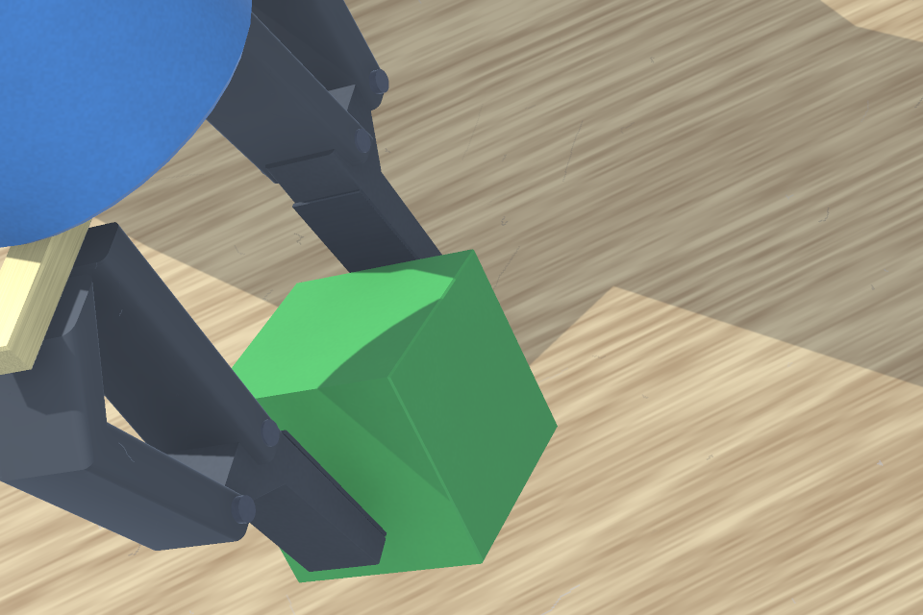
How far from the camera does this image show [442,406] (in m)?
0.384

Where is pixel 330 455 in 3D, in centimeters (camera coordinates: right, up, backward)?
(-2.4, -2.7, -38.7)

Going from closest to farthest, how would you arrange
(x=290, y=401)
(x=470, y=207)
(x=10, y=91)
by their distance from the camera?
(x=10, y=91)
(x=290, y=401)
(x=470, y=207)

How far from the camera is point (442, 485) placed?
0.381 metres

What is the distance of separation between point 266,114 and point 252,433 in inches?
2.53

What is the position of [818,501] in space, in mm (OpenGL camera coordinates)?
(83, -45, -494)

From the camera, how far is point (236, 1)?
0.331 metres

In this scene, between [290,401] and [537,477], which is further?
[537,477]

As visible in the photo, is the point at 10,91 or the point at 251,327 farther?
the point at 251,327

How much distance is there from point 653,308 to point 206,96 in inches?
8.45

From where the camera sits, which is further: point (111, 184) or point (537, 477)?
point (537, 477)

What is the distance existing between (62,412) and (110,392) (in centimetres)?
3.2

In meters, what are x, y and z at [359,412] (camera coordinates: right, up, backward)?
(-0.018, -0.019, -0.378)

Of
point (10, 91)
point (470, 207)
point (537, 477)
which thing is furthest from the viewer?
point (470, 207)

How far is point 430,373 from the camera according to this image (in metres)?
0.382

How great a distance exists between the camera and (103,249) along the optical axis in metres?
0.329

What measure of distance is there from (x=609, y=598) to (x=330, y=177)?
0.139m

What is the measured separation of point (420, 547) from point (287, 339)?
4.7 centimetres

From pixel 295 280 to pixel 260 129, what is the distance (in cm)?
13.7

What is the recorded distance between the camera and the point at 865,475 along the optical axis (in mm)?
497

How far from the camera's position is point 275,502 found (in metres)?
0.369

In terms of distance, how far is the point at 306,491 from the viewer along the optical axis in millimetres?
367

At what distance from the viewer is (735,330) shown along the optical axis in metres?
0.514
